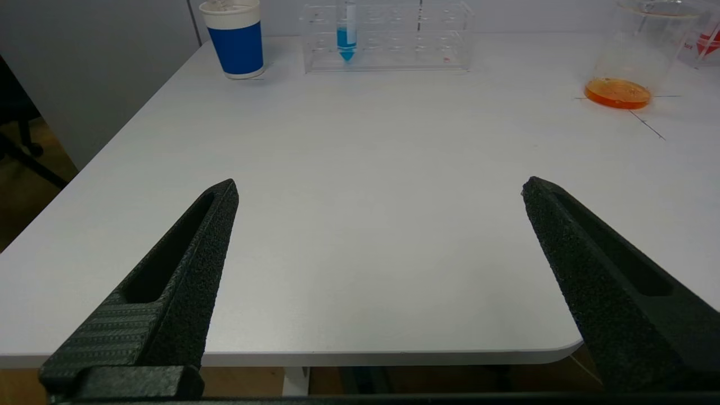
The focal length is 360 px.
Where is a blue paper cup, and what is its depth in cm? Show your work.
Pixel: (233, 23)
Edge pixels: (212, 41), (261, 37)
Apparent size = sqrt((261 - 212)^2 + (41 - 37)^2) = 49 px
Physical size: about 6.5 cm
Depth = focal length * physical size / apparent size = 360 * 6.5 / 49 = 47.8 cm
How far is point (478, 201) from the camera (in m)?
0.315
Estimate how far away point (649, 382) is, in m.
0.068
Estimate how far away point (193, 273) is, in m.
0.086
